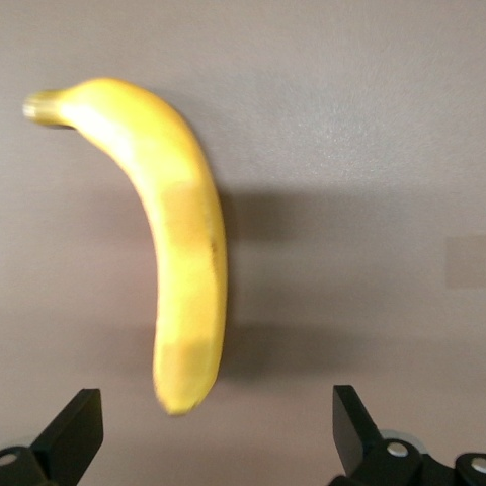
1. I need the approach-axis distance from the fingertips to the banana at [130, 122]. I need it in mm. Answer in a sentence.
I'd say 29 mm.
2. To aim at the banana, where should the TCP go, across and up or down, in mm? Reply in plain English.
Needs 43 mm to the left and 119 mm up to point at the banana.
